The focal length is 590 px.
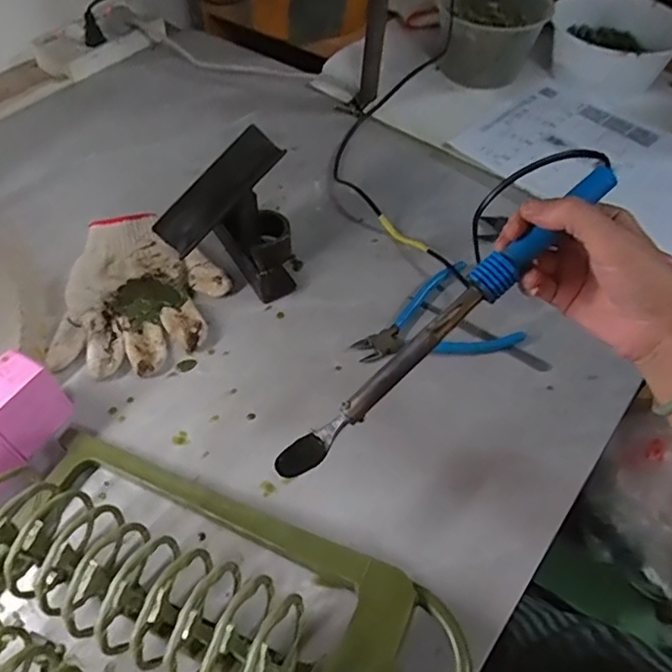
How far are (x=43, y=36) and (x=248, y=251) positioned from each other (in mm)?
574

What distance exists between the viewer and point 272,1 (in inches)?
33.13

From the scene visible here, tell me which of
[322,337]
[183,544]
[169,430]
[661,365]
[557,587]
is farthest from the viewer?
[557,587]

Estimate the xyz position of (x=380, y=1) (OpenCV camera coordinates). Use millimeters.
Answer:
(55, -417, 737)

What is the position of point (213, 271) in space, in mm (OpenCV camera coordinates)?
(-121, -64, 585)

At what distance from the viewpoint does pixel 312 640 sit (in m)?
0.392

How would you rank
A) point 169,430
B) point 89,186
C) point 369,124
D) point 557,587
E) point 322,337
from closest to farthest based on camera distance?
point 169,430
point 322,337
point 89,186
point 369,124
point 557,587

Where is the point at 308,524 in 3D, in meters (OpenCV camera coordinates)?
(-0.021, 0.141, 0.441)

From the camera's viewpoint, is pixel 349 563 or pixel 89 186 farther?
pixel 89 186

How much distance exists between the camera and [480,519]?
445 mm

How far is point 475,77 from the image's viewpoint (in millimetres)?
834

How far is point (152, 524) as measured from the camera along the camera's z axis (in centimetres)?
43.9

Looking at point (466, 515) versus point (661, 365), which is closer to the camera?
point (661, 365)

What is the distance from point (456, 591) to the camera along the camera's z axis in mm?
407

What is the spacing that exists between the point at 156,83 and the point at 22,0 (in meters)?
0.212

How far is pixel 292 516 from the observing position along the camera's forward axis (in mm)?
444

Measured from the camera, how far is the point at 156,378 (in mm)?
523

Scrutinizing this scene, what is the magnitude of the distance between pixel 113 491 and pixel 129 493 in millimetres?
13

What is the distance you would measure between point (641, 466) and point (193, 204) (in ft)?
2.482

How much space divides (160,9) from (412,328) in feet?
2.886

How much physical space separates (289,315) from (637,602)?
0.935m

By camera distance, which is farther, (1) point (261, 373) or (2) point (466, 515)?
(1) point (261, 373)

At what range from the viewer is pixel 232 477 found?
1.537 feet
